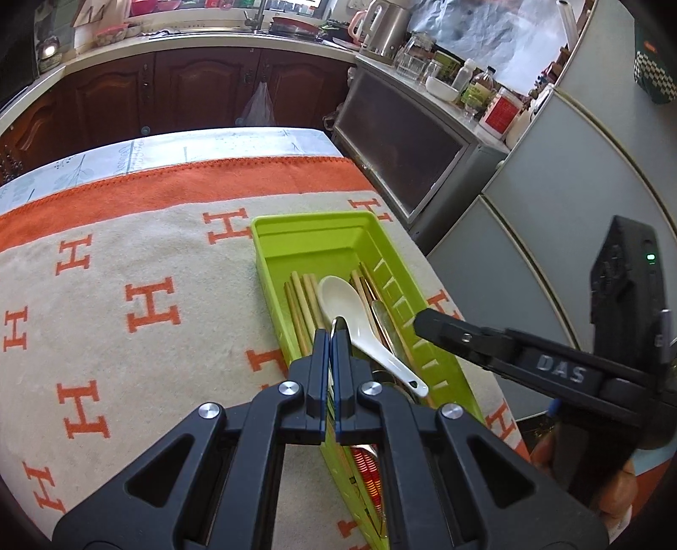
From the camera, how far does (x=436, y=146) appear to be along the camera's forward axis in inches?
23.64

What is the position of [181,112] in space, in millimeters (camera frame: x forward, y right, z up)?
(685, -526, 539)

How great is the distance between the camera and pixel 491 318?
54.2cm

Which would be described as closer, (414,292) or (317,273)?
(414,292)

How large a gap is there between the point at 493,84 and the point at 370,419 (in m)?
0.97

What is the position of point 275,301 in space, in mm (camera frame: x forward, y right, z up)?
(161, -35, -22)

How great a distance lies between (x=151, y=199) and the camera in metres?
0.23

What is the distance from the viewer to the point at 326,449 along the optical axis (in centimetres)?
13.4

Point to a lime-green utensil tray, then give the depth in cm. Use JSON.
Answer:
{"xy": [313, 230], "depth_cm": 23.3}

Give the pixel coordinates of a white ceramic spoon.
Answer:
(347, 313)

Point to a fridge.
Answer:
[571,178]

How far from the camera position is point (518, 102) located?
478mm

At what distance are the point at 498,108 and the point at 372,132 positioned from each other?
433 mm

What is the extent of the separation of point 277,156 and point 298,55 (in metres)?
0.70

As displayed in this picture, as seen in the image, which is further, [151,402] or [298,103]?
[298,103]

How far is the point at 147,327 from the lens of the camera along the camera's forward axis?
160 millimetres

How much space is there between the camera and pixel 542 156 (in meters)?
0.37

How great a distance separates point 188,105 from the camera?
26.70 inches

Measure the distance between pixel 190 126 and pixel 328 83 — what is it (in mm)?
548

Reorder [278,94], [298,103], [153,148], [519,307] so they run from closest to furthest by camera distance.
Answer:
[153,148]
[519,307]
[278,94]
[298,103]
